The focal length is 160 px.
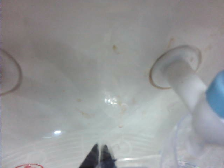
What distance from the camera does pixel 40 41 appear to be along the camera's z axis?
71 millimetres

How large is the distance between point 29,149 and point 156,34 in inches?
4.82

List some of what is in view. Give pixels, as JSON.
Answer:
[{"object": "mug", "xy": [185, 147]}, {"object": "cold tap", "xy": [196, 101]}]

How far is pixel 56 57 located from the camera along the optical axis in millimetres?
77

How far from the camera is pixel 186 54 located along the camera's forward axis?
94 millimetres

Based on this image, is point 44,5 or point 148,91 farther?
point 148,91

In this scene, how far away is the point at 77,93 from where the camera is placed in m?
0.095

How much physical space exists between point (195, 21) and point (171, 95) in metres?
0.054

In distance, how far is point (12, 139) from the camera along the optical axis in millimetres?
110

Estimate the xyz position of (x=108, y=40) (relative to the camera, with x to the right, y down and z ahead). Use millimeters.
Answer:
(-3, -21, 78)

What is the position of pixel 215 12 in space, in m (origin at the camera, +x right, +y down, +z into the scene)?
(0.051, -0.037, 0.081)

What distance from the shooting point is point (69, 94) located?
0.094 meters

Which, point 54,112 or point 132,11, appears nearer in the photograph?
point 132,11

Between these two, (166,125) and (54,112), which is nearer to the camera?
(54,112)

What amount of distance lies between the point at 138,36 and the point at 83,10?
29 millimetres

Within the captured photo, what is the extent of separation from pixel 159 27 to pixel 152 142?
12.3 centimetres

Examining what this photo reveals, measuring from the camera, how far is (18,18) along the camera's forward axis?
0.063 m

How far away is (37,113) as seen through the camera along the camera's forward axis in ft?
0.321
